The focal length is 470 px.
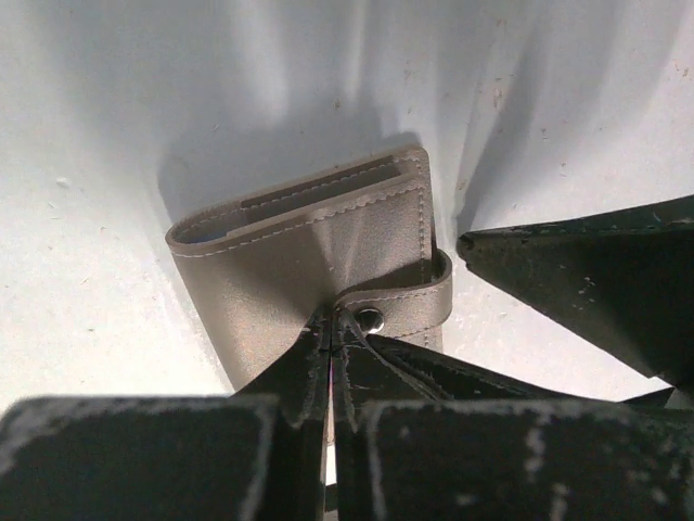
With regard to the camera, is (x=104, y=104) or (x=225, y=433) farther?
(x=104, y=104)

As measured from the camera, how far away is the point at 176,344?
0.154 m

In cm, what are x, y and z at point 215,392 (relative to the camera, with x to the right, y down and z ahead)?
(-4.9, 4.9, 17.2)

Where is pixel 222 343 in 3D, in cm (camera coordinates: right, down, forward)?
(-3.8, 2.6, 14.3)

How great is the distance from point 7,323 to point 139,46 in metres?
0.088

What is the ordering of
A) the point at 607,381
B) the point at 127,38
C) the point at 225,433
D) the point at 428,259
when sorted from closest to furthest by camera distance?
the point at 225,433 → the point at 127,38 → the point at 428,259 → the point at 607,381

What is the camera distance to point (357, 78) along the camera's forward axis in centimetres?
12.5

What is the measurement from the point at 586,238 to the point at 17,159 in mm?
146

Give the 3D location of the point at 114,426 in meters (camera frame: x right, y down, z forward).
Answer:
(-0.017, 0.012, 0.033)

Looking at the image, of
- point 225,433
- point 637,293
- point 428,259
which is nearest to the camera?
point 225,433

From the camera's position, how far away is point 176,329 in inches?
5.94

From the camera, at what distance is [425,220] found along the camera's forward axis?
0.454 feet

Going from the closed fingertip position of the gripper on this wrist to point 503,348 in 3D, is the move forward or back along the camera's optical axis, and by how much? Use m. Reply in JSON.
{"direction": "forward", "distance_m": 0.066}

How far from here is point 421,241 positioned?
14.2 centimetres

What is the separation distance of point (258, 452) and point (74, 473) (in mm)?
12

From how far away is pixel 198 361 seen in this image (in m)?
0.161

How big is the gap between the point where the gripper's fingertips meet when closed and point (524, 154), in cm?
8.5

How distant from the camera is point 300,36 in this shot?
0.115m

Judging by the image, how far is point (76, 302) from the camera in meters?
0.134

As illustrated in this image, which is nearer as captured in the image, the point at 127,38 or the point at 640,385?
the point at 127,38

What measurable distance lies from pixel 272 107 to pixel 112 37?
4.0 centimetres

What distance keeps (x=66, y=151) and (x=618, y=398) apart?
0.309 meters

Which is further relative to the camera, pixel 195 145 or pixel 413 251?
pixel 413 251

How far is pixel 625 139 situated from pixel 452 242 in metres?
0.072

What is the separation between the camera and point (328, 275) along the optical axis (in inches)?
5.44

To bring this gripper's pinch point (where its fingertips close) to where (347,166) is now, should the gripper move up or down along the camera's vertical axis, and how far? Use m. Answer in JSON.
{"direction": "up", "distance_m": 0.047}

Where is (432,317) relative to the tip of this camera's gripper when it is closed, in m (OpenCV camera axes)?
(0.033, 0.000, 0.009)
